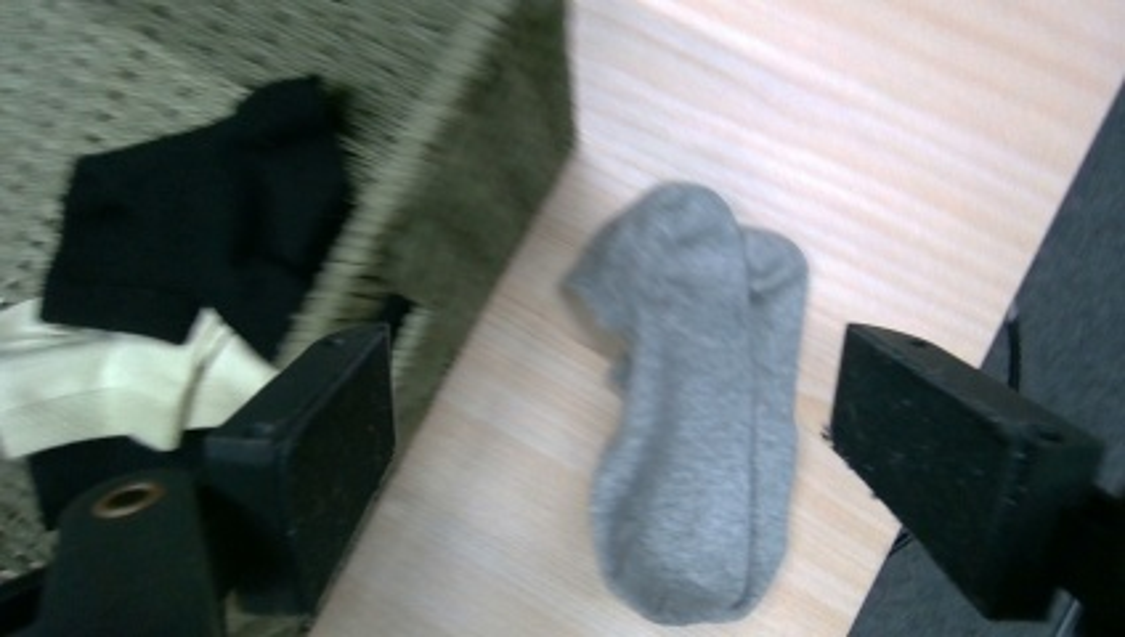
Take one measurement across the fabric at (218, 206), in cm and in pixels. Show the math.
Physical span ≈ 10.2 cm
Edges: (73, 183), (337, 226)
Apparent span = √((337 - 73)² + (226 - 183)²) = 267 px
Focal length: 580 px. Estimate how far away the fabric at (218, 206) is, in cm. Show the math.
Depth = focal length · physical span / apparent span = 580 · 10.2 / 267 = 22.2 cm
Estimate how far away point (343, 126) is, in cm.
23.8
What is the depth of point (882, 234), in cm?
22.6
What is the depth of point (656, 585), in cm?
22.2
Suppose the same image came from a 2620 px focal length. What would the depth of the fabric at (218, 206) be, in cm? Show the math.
Depth = focal length · physical span / apparent span = 2620 · 10.2 / 267 = 100.1 cm
